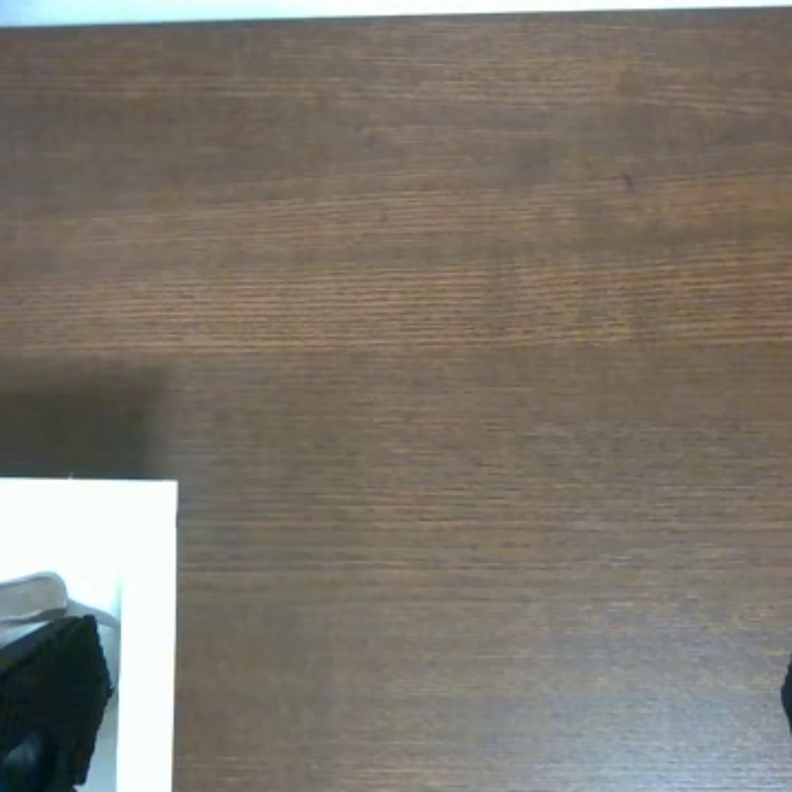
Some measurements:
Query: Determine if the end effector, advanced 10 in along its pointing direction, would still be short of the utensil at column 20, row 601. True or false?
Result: False.
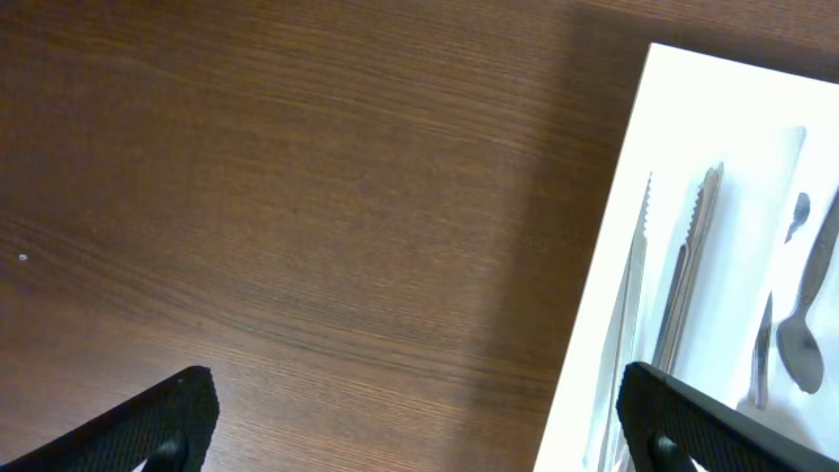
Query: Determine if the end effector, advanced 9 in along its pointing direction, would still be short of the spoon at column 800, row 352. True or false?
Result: False.
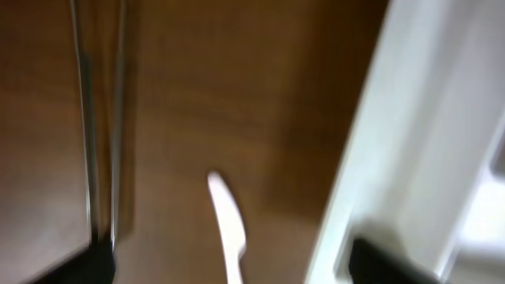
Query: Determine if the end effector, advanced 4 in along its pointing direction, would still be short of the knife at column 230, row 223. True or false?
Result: True.
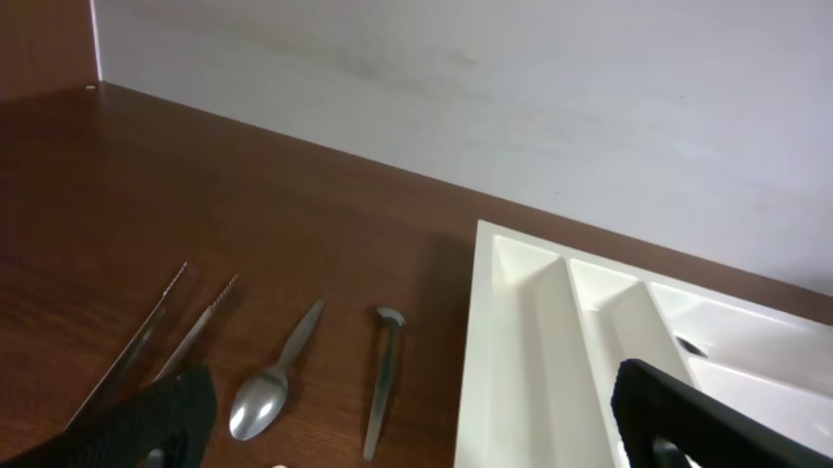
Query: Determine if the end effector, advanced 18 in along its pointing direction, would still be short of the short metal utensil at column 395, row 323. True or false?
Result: False.
